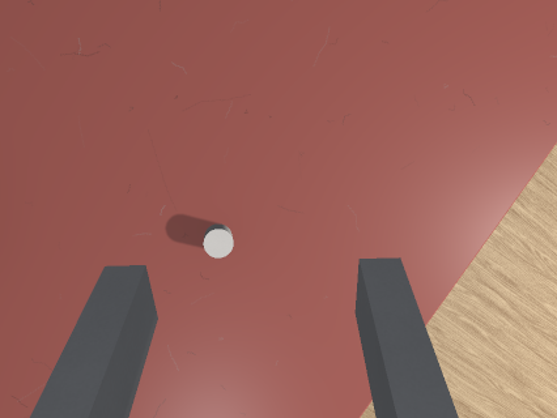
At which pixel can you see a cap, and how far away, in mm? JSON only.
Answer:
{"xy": [219, 241], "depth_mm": 261}

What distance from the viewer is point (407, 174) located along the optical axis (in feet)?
0.952

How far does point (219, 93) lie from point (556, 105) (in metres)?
0.219

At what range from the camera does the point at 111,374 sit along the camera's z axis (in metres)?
0.107

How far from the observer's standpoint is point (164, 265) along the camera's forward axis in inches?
10.89

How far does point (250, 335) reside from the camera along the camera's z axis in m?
0.290

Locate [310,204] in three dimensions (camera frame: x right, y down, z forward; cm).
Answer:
(2.0, -0.3, 28.4)

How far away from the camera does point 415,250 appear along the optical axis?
0.298 meters

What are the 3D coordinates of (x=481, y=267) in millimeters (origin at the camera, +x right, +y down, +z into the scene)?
(482, 137, 1089)

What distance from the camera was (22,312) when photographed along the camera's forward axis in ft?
0.883

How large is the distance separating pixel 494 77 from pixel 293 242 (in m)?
0.166

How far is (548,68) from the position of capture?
0.964ft

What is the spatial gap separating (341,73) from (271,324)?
0.161m

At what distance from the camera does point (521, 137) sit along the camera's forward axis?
29.8cm
